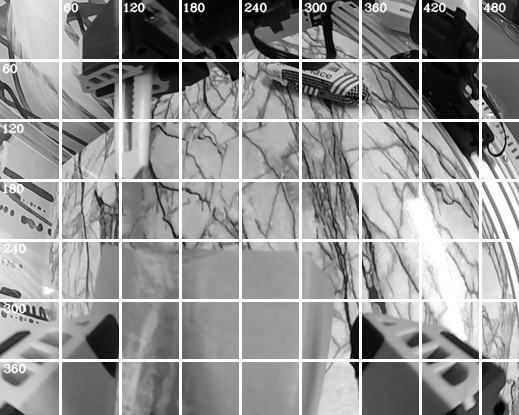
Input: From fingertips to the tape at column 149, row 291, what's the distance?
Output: 5 cm
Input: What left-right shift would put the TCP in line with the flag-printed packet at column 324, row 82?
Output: 13 cm to the right
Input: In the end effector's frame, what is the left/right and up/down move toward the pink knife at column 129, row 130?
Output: 5 cm to the left, 5 cm up
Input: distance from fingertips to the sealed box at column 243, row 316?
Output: 2 cm
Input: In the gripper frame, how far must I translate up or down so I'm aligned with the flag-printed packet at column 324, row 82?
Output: 7 cm up
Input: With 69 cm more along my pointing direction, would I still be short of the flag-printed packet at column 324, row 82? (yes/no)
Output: No
